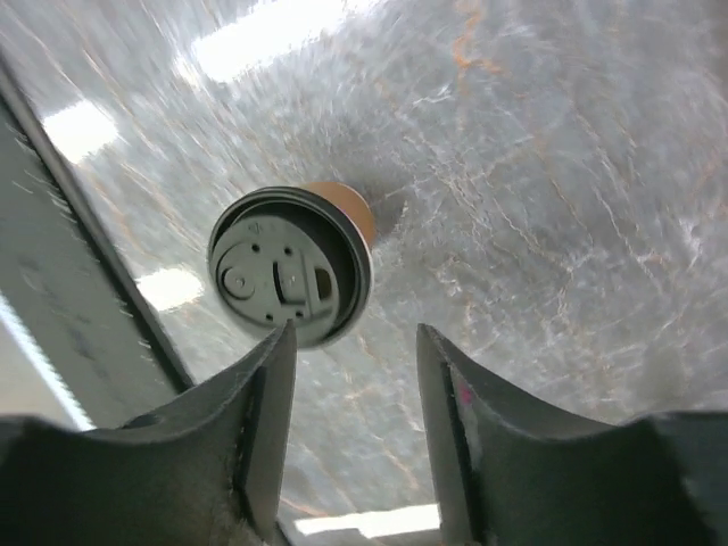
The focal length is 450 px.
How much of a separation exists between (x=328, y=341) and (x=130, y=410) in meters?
0.301

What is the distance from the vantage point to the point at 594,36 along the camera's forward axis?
25.0cm

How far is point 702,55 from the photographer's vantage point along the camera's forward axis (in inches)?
9.62

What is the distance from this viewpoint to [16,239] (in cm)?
37.5

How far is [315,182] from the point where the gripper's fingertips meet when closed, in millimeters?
175

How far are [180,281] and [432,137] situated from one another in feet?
0.755

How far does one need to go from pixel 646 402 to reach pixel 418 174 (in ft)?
0.798

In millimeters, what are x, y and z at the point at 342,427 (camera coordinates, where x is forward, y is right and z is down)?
(394, -17, 136)

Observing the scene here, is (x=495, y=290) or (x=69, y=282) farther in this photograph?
(x=69, y=282)

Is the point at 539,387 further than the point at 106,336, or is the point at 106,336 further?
the point at 106,336

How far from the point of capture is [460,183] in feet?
0.967

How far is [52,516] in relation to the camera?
0.125 ft

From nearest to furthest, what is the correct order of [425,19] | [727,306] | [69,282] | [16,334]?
[425,19], [727,306], [69,282], [16,334]

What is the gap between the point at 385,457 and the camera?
399 mm

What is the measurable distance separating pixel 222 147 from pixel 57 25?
0.137 metres

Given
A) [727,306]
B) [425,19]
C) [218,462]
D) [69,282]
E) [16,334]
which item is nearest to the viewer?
[218,462]

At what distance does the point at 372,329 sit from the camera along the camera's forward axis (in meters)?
0.350

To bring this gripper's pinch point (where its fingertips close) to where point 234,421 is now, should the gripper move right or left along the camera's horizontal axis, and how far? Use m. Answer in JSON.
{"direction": "left", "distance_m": 0.021}

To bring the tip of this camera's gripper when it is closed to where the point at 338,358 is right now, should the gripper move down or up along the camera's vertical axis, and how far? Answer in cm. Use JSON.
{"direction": "down", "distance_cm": 4.9}

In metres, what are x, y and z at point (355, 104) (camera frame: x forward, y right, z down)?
(0.287, -0.004, -0.110)

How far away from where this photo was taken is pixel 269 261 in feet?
0.721

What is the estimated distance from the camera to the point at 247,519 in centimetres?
8.7

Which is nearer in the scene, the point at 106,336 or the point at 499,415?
the point at 499,415

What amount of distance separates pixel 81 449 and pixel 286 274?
182 mm

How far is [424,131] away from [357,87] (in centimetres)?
5.1

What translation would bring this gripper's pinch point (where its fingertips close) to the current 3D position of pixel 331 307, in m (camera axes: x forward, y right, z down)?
(0.072, -0.013, -0.004)

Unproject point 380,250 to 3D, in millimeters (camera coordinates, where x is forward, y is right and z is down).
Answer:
(323, 13, -17)
